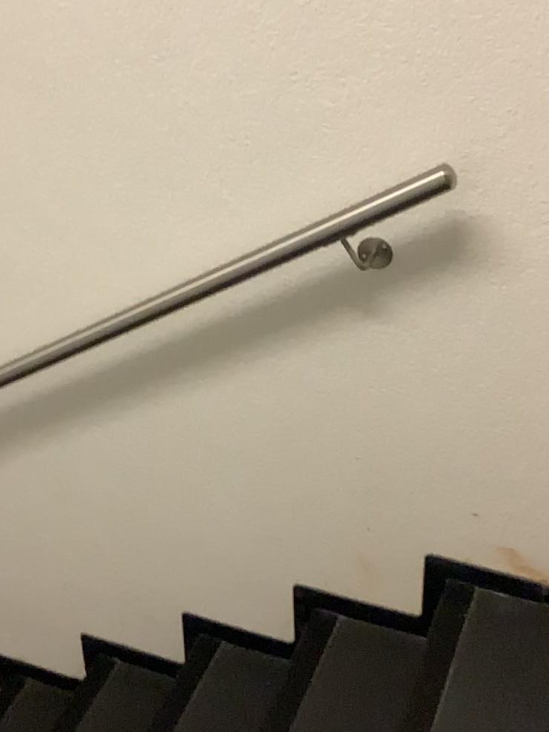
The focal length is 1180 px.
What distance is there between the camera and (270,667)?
2.52 meters

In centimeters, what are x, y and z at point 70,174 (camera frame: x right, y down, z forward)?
(-36, -34, 208)

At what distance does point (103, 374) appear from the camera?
233 centimetres

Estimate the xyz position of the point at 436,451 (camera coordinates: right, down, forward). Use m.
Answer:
(0.29, 0.15, 2.13)

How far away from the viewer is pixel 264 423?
7.35ft

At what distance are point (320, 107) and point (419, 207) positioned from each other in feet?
0.73

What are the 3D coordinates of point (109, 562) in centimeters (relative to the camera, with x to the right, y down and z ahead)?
(-37, 43, 262)

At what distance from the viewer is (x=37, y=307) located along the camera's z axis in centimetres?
229

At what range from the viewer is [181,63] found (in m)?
1.88

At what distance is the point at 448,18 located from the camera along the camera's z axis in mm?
1685

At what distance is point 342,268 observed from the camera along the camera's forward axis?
1984 millimetres

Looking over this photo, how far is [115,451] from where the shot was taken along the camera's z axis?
244 cm

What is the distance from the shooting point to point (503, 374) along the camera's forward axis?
6.54 ft
